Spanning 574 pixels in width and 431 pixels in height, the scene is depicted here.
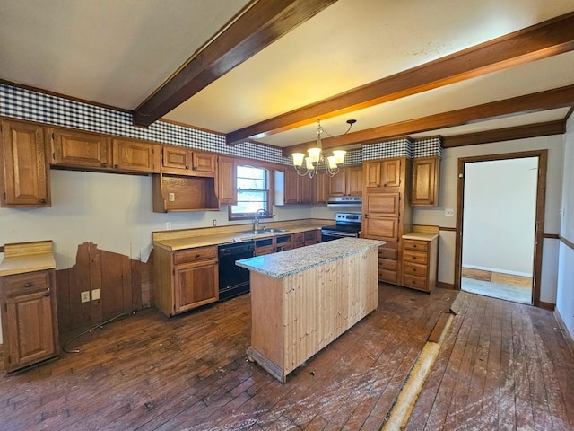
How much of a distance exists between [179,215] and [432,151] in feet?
13.6

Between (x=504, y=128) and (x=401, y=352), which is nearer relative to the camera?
(x=401, y=352)

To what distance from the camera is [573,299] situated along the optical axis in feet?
8.45

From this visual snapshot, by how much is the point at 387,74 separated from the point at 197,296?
326 centimetres

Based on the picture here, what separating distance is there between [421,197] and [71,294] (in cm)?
509

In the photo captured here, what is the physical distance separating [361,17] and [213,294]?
3.35 metres

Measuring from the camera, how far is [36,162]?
7.98 feet

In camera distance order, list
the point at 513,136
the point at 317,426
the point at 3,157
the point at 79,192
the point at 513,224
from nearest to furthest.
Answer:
the point at 317,426, the point at 3,157, the point at 79,192, the point at 513,136, the point at 513,224

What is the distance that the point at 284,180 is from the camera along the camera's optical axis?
16.6ft

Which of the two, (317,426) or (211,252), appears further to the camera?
(211,252)

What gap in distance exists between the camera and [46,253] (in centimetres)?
264

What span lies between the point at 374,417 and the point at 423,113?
316 centimetres

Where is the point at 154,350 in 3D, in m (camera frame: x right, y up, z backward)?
(-1.31, -1.34, -2.51)

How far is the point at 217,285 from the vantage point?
3525 millimetres

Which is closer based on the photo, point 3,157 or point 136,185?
point 3,157

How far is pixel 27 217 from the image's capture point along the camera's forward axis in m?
2.55

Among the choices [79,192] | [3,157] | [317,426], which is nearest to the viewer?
[317,426]

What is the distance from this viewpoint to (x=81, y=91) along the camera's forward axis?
2.49 meters

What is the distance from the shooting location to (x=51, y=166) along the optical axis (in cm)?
268

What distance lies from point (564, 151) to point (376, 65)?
3.22 metres

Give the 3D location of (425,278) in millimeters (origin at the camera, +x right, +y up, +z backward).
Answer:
(2188, -998, -3988)

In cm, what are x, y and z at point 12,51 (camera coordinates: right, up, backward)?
(-199, 119, -183)

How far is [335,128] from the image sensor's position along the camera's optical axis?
375 cm
